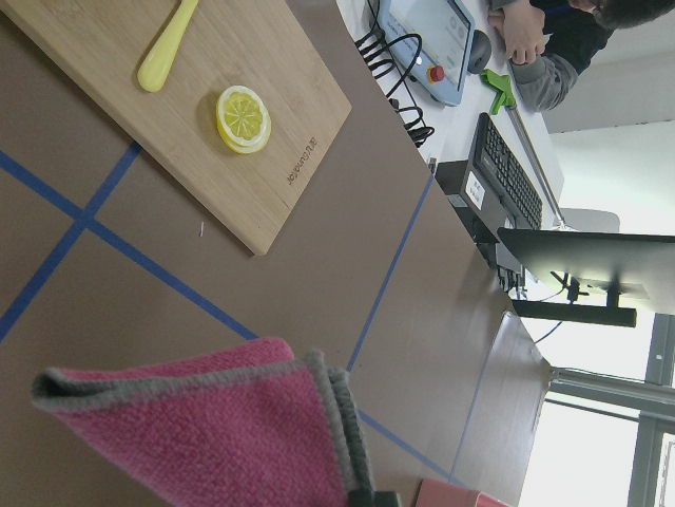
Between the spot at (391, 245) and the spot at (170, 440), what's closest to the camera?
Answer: the spot at (170, 440)
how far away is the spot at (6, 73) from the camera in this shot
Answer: approximately 35.9 centimeters
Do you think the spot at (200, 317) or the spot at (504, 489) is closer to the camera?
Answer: the spot at (200, 317)
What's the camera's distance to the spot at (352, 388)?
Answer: approximately 68.0 centimeters
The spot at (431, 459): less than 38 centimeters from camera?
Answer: nope
